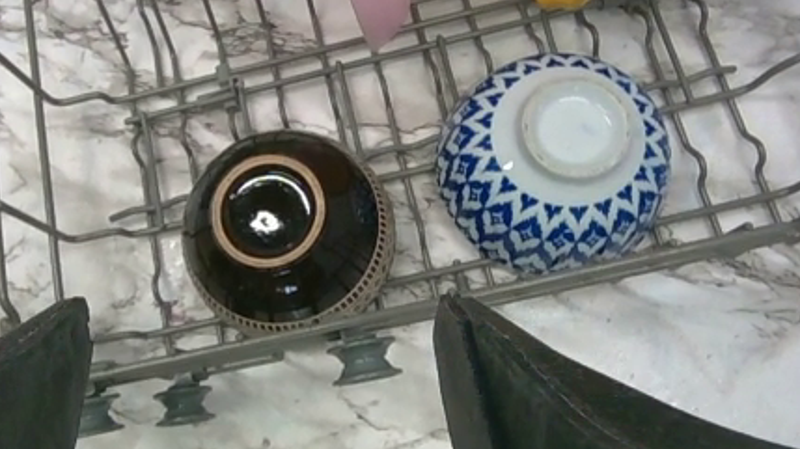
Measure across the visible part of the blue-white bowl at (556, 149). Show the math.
True span ≈ 10.8 cm
Opposite edges: (438, 187), (666, 136)
Apparent span = √((666 - 438)² + (187 - 136)²) = 234 px
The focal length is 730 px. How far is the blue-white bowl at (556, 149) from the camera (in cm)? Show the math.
Distance from the camera = focal length · true span / apparent span = 730 · 10.8 / 234 = 33.7 cm
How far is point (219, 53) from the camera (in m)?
0.43
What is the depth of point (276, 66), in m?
0.43
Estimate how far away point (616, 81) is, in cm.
34.4
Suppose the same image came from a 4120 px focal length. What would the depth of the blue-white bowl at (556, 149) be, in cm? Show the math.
Distance from the camera = focal length · true span / apparent span = 4120 · 10.8 / 234 = 190.2 cm
